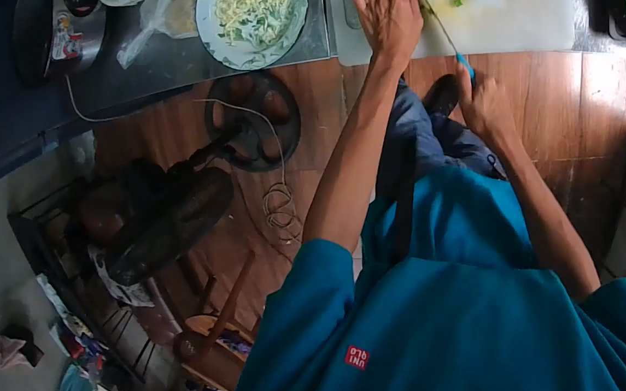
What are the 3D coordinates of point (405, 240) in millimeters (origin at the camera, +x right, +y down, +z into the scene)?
(126, 65, 454)

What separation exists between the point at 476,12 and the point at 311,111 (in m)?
0.982

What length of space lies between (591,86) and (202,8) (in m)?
1.399

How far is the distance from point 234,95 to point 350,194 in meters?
1.178

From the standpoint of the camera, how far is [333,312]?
29.3cm

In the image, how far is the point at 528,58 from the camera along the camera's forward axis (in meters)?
1.008

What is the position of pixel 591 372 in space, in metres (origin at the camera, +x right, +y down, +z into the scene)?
(0.190, 0.146, 0.159)

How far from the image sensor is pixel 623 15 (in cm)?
29.5

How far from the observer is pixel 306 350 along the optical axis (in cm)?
26.0

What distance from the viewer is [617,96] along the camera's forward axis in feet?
2.992

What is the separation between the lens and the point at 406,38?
40.4 centimetres

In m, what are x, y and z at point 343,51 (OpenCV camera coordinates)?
(0.043, -0.228, 0.499)

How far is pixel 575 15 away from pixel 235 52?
585 mm

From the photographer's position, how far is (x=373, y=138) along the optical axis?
1.289 ft

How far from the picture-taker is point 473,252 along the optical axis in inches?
16.24

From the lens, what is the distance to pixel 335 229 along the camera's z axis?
35.4 centimetres
